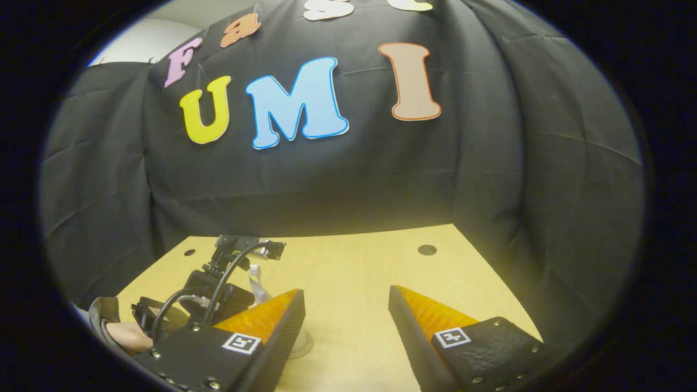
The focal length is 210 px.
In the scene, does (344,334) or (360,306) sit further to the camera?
(360,306)

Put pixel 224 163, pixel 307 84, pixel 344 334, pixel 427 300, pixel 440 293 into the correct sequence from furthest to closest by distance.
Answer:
pixel 224 163
pixel 307 84
pixel 440 293
pixel 344 334
pixel 427 300

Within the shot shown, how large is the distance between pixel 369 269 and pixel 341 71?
654mm

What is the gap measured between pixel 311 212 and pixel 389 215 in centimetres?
25.9

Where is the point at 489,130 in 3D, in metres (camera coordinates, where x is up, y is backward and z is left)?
(0.233, -0.494, -0.438)

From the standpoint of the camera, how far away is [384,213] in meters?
0.647

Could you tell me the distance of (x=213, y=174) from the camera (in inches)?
26.55

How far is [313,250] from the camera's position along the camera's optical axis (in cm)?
61.1

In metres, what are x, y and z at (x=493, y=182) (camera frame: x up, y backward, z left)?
(0.055, -0.539, -0.471)

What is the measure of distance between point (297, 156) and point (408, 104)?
38.5cm

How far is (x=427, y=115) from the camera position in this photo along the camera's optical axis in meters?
0.521

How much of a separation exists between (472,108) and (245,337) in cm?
71.2

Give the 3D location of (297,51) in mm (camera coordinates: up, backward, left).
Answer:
(565, -515, 167)

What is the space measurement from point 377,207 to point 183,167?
829 mm

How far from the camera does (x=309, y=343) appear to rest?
281 millimetres

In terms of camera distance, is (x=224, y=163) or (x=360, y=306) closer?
(x=360, y=306)

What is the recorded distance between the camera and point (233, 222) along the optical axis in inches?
28.68

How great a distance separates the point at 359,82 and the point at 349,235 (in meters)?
0.560

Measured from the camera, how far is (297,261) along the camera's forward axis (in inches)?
21.86

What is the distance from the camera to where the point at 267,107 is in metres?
0.589

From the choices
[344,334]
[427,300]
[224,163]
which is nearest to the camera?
[427,300]

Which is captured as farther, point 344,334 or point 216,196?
point 216,196

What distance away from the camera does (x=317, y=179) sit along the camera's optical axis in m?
0.638
